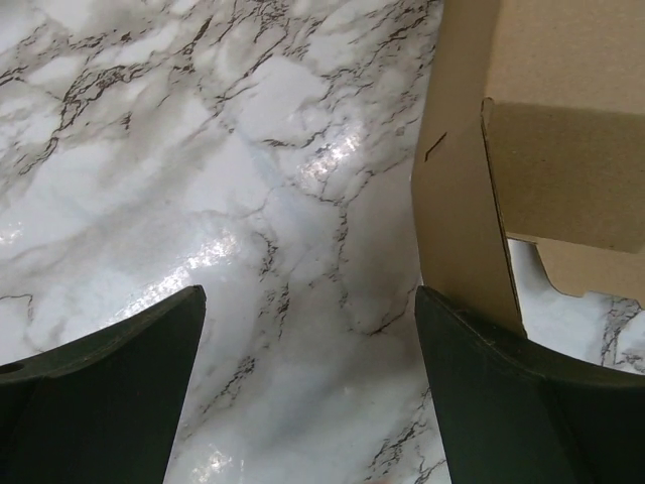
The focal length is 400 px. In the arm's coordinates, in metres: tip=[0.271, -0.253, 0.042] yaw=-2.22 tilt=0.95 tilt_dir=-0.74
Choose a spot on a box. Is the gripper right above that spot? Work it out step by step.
Box: pixel (531, 148)
Spot straight below the gripper: (303, 293)
Error right in the image: about 0.055 m
Error up in the image: about 0.040 m
Image right, in the arm's axes = (cos(yaw), sin(yaw)) = (cos(-2.22), sin(-2.22)) = (-0.605, -0.797)
Image up, in the arm's axes = (-sin(yaw), cos(yaw)) = (0.797, -0.605)
Move = error right * image right + error up * image up = 0.055 * (-0.605, -0.797) + 0.040 * (0.797, -0.605) = (-0.001, -0.068) m
New position = tip + move = (0.271, -0.253) + (-0.001, -0.068) = (0.270, -0.321) m
Distance to move = sqrt((-0.001)^2 + (-0.068)^2) = 0.068 m
Lined up (within 0.02 m)? 0.068 >= 0.02, so no
